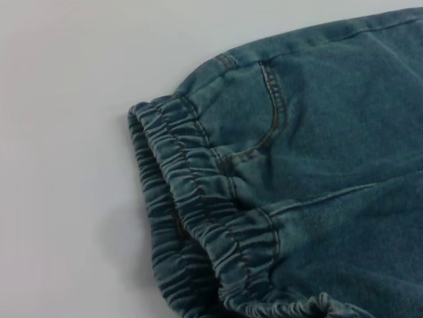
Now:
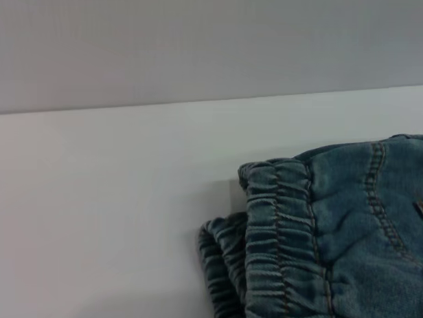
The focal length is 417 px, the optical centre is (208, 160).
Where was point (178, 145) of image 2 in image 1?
[155, 20]
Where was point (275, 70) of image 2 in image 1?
out of view
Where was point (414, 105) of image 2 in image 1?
out of view
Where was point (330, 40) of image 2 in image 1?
out of view
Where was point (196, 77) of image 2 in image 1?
out of view
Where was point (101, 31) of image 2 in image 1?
out of view
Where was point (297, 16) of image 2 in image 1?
out of view
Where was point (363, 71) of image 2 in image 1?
out of view
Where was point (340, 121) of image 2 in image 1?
out of view
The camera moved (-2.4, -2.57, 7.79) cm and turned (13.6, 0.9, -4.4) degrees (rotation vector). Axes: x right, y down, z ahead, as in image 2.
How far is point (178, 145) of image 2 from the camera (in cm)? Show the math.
Match in image 1: (155, 20)
Lens distortion: small
With the camera's turn undone = (155, 20) rotated by (-13.6, -0.9, 4.4) degrees = (158, 120)
Disparity in y = 120 - 145 = -25 px
Pixels from centre = 120 - 160 = -40 px
Depth = (focal length * move down - pixels from centre * move ahead) / disparity = (417 * (-2.57) - (-40) * 7.79) / (-25) = (-1071.69 - (-311.6)) / (-25) = -760.09 / (-25) = 30.4 cm
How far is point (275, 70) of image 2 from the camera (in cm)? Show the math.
Match in image 1: out of view, so can't triangulate
Estimated depth ≈ 36.2 cm
